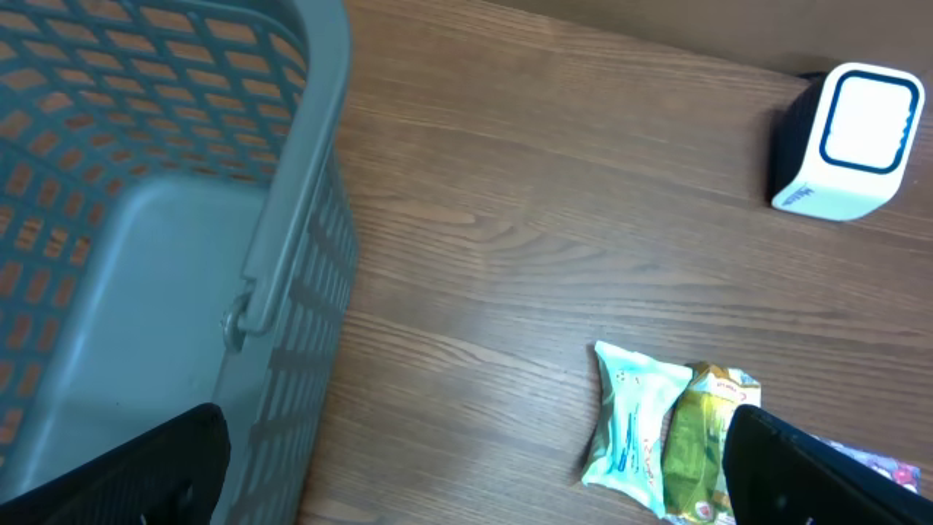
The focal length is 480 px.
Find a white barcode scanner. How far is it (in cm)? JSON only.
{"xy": [847, 130], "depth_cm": 42.5}
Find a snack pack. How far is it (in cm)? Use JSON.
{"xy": [646, 381], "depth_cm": 41.5}
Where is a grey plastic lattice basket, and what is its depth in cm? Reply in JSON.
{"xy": [180, 238], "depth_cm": 45.5}
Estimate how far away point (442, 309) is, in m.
0.453
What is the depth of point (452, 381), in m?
0.437
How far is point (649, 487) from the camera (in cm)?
38.9
